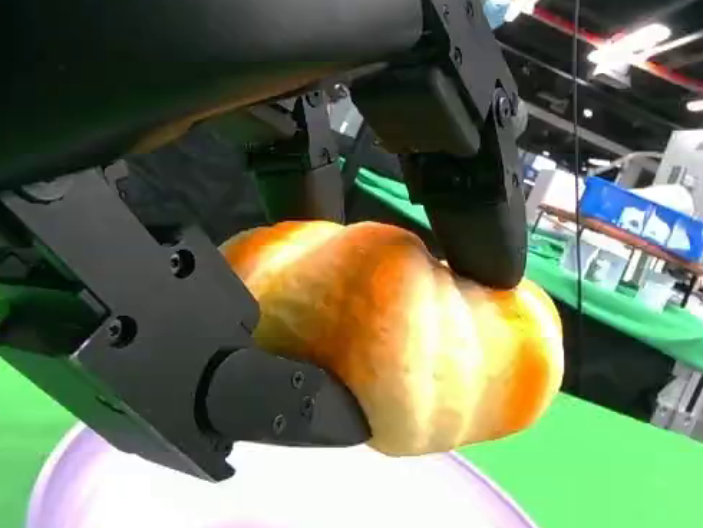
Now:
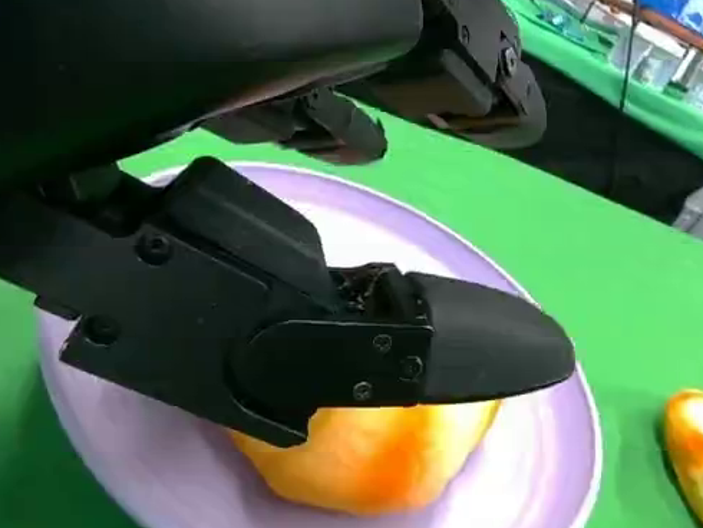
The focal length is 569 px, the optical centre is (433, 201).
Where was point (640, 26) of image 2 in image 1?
[585, 233]
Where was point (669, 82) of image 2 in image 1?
[620, 282]
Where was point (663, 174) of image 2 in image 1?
[630, 371]
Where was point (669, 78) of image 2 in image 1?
[619, 278]
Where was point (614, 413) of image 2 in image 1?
out of view
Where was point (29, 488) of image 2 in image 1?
out of view
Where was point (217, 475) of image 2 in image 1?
out of view
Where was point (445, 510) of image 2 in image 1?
out of view
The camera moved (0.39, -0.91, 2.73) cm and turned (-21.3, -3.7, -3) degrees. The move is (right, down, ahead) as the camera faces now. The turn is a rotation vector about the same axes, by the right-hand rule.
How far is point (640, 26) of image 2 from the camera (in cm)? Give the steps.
Same point in image 1: (585, 233)
Lens distortion: small
Without the rotation = (585, 233) rotated by (21.3, 3.7, 3) degrees = (638, 23)
Parallax in y = 23 - 26 = -3 px, too small to triangulate
Depth ≈ 88.6 cm
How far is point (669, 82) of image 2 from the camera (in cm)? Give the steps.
Same point in image 1: (620, 282)
Lens distortion: small
Without the rotation = (620, 282) rotated by (21.3, 3.7, 3) degrees = (666, 78)
Parallax in y = 78 - 82 = -4 px, too small to triangulate
Depth ≈ 90.5 cm
